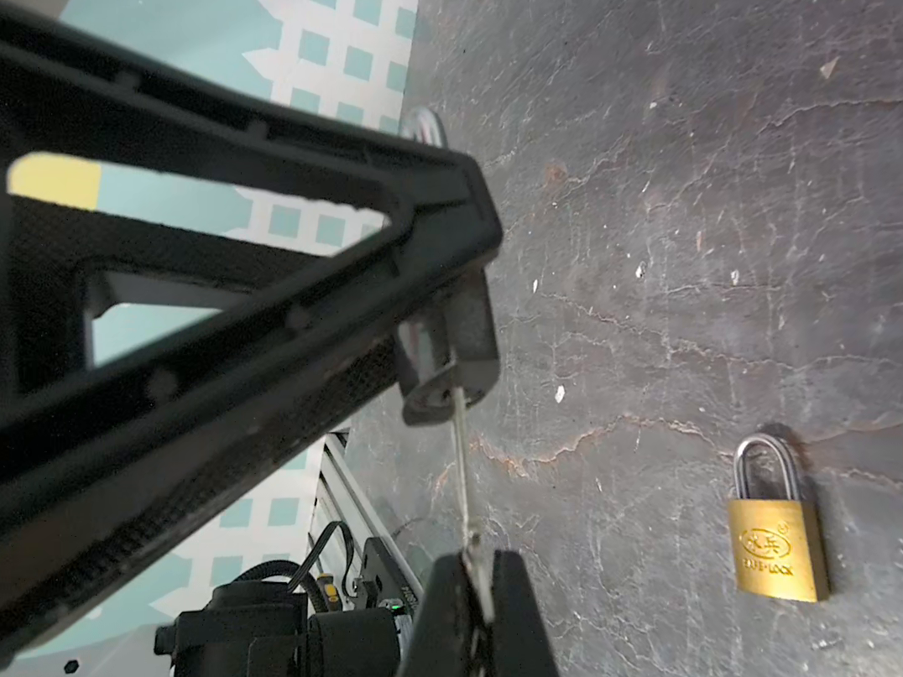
[request] narrower than 6 centimeters, the brass padlock?
A) No
B) Yes
[reply] B
